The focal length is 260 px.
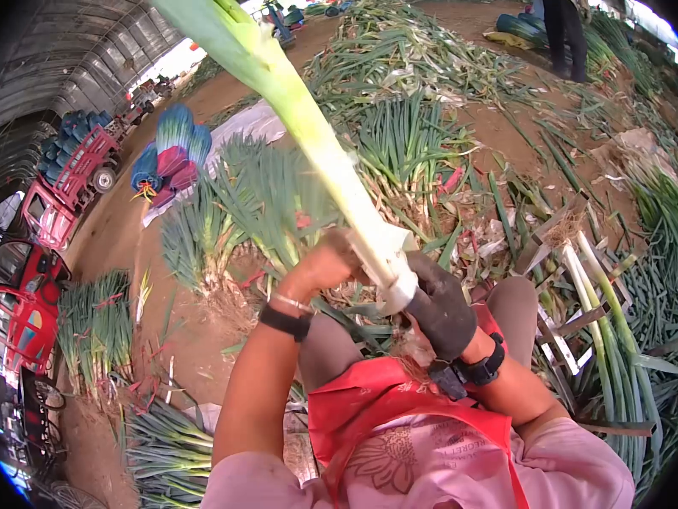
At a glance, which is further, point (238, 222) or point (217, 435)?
point (238, 222)

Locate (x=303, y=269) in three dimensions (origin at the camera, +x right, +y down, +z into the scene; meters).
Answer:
(-0.042, 0.018, 0.309)

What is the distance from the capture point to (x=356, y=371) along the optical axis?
0.408 metres

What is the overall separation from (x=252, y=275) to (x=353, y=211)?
853 millimetres

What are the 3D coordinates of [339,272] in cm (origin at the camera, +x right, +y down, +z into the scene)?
(0.1, 2.2, 31.9)

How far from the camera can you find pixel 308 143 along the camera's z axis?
0.658 ft

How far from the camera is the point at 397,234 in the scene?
0.245 m

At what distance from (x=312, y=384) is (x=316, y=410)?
0.077 metres

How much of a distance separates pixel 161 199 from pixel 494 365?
2368 millimetres

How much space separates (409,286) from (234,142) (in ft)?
5.125

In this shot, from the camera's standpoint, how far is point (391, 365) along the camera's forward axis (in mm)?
395

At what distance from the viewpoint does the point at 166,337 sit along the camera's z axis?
1.183 metres

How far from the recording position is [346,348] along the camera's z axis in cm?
50.0

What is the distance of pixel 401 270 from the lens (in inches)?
10.12

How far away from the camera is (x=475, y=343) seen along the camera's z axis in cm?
25.9

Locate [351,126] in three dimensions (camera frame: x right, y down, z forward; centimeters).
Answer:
(7.6, -78.2, 146.3)

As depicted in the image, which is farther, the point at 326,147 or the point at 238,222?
the point at 238,222

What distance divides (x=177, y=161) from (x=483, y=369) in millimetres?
2126

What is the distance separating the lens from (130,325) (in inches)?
51.83

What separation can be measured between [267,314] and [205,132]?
2464mm
